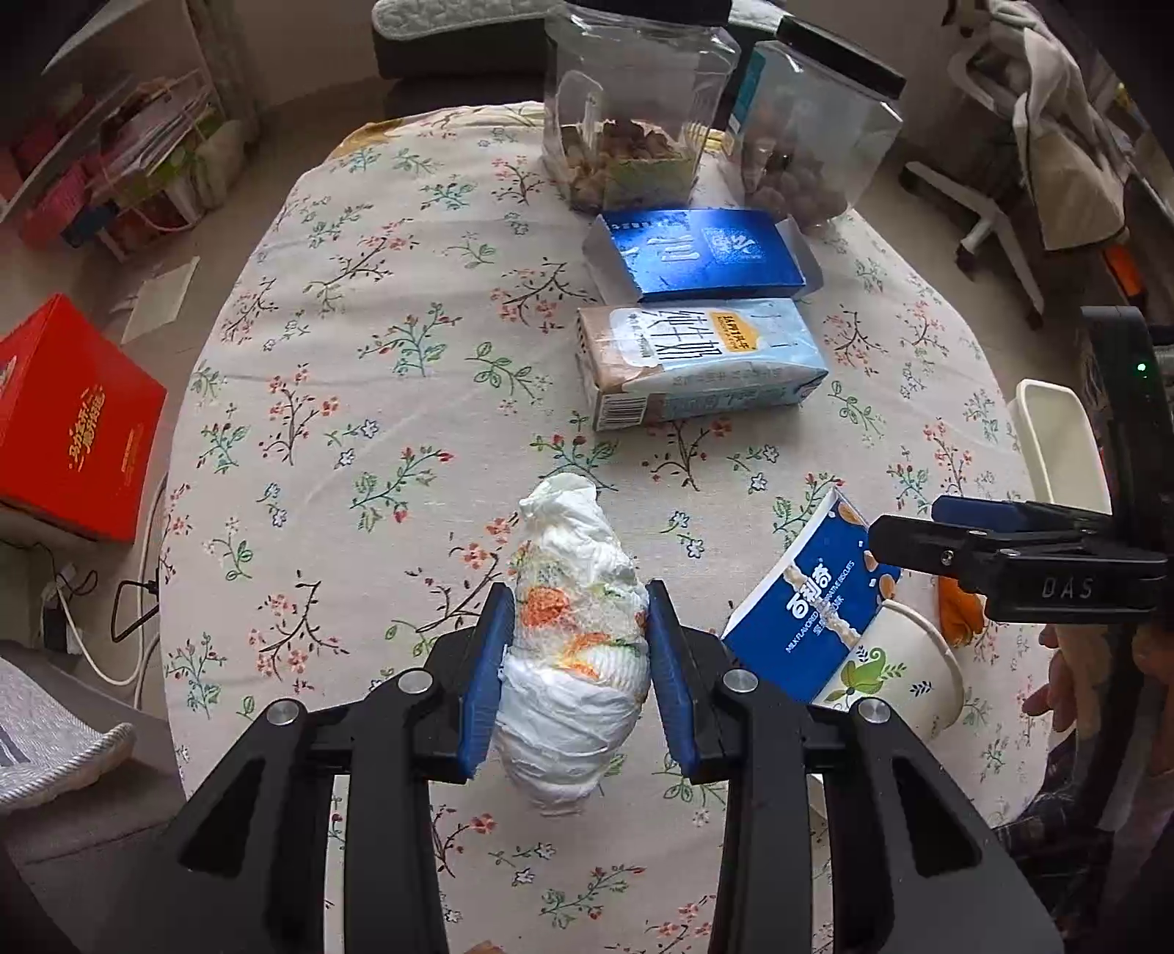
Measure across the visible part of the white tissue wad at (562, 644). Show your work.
Actual span ≈ 2.9 cm
Endpoints: (514, 639), (648, 654)
Span in the image = √((648 - 514)² + (654 - 639)²) = 135 px
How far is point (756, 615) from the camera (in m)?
0.175
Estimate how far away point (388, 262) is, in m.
0.238
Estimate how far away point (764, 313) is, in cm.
20.6
